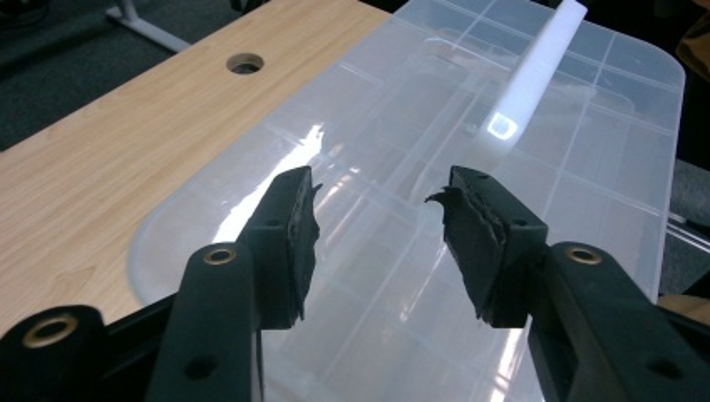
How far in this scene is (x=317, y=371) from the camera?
277 mm

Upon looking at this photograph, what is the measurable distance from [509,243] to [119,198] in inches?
14.83

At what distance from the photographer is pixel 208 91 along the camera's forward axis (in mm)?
449

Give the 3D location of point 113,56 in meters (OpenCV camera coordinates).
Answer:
(-1.000, -0.600, 1.489)

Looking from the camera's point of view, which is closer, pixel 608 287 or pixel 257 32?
pixel 608 287

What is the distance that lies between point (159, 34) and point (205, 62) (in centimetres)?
135.3

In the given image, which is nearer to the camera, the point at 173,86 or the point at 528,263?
the point at 528,263

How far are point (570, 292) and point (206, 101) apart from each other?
45.4 centimetres

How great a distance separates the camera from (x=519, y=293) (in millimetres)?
85

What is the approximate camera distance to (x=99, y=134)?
394 millimetres

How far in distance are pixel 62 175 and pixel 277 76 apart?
0.861 feet

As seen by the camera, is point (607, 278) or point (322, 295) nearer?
point (607, 278)

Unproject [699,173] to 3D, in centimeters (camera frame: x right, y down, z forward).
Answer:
(125.0, -10.2, 131.2)

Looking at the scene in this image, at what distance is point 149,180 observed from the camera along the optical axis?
14.37 inches

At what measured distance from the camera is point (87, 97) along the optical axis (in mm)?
1341

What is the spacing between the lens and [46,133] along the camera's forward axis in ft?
1.274

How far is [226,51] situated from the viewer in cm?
50.1

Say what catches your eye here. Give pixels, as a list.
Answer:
- handle [538,71]
